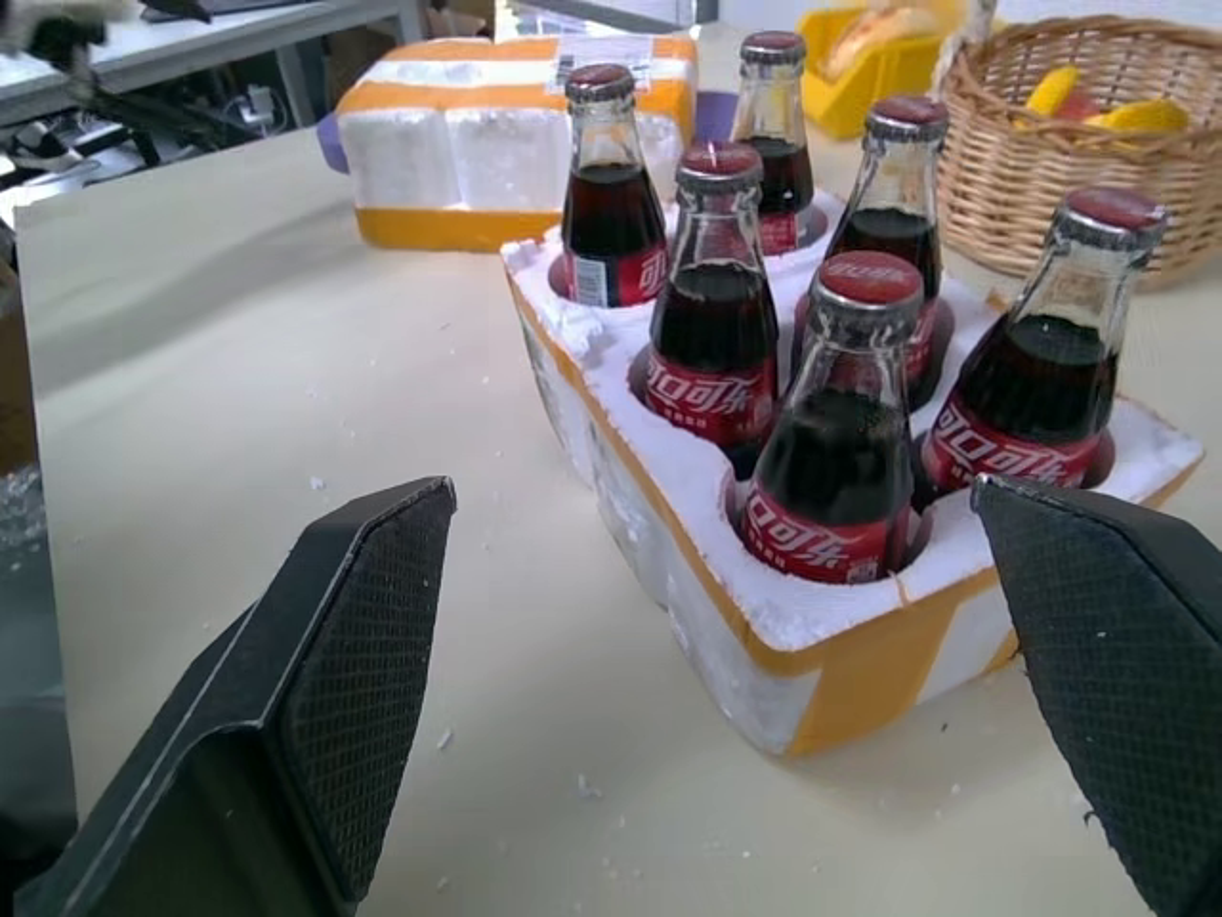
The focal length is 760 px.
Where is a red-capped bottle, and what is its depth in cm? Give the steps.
Pixel: (613, 230)
Edge pixels: (613, 65), (613, 306)
Apparent span = 306 - 65 = 241 px
Actual span ≈ 9.7 cm
Distance from the camera = focal length × actual span / apparent span = 760 × 9.7 / 241 = 30.6 cm
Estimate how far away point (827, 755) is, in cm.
28.5
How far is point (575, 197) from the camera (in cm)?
32.7
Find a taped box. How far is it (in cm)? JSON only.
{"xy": [808, 663], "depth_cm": 22.1}
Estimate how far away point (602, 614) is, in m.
0.336
